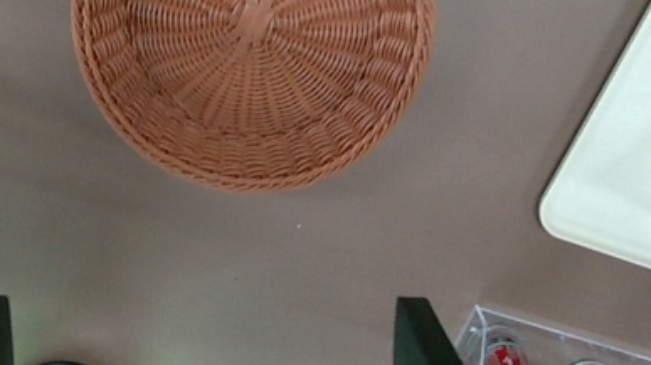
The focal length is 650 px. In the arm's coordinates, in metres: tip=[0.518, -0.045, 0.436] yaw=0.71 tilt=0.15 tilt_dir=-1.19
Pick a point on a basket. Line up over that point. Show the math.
Basket: at (253, 14)
Spot straight below the gripper: (262, 11)
Offset right in the image ≈ -0.008 m
Offset up in the image ≈ -0.003 m
Image right, in the arm's axes = (cos(yaw), sin(yaw)) = (cos(0.71), sin(0.71)) = (0.758, 0.652)
Image up, in the arm's axes = (-sin(yaw), cos(yaw)) = (-0.652, 0.758)
Move = offset right * image right + offset up * image up = -0.008 * (0.758, 0.652) + (-0.003) * (-0.652, 0.758) = (-0.004, -0.007) m
New position = tip + move = (0.518, -0.045) + (-0.004, -0.007) = (0.514, -0.052) m
Length of the move = sqrt((-0.004)^2 + (-0.007)^2) = 0.008 m
Lined up to begin with (within 0.02 m)? 0.008 < 0.02, so yes
